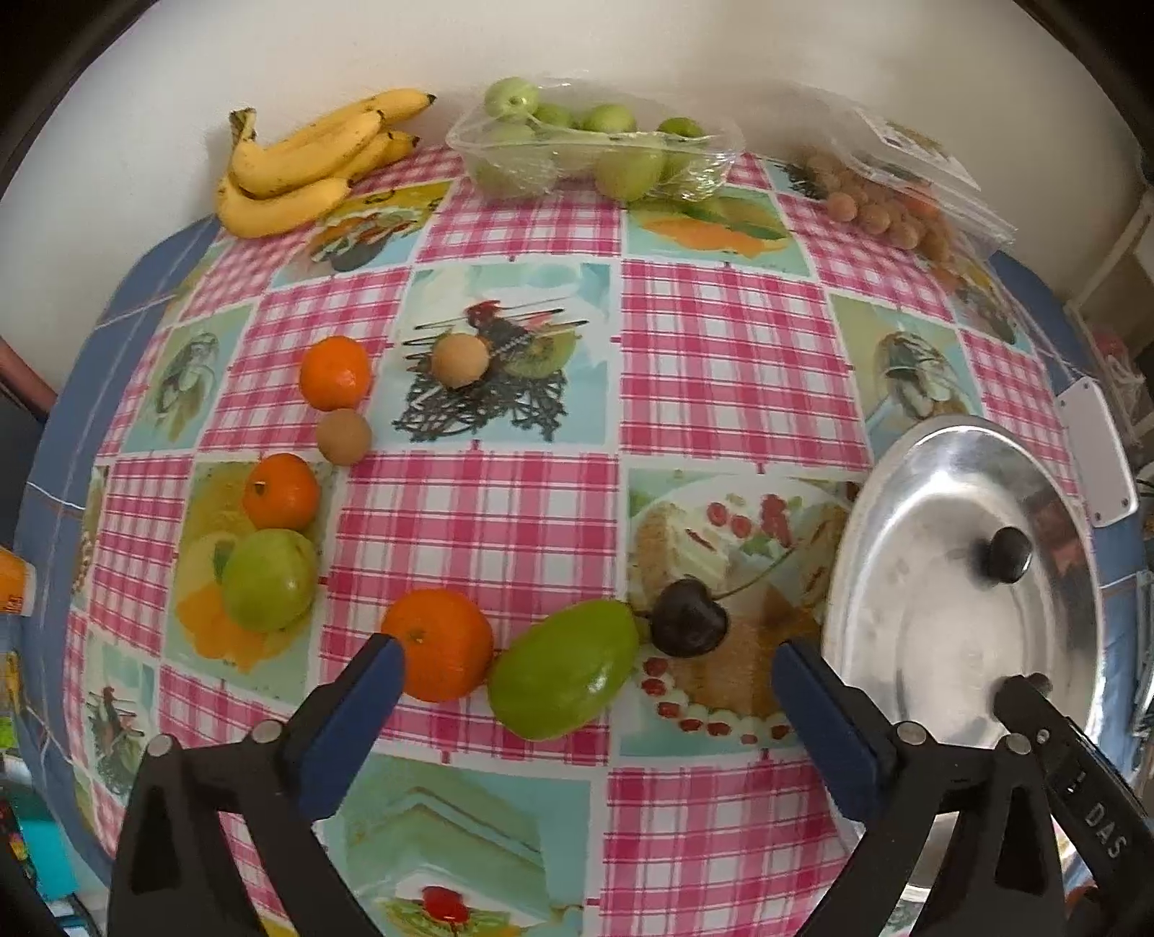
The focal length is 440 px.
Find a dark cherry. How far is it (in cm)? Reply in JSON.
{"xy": [689, 617], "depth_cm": 14.4}
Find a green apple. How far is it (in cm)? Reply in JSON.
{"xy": [269, 581], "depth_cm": 13.7}
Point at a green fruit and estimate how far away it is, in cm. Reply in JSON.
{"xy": [567, 671], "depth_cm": 12.8}
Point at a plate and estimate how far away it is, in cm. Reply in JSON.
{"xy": [923, 649], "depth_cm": 15.4}
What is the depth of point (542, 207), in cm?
24.2
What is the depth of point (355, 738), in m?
0.077
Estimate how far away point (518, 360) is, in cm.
20.2
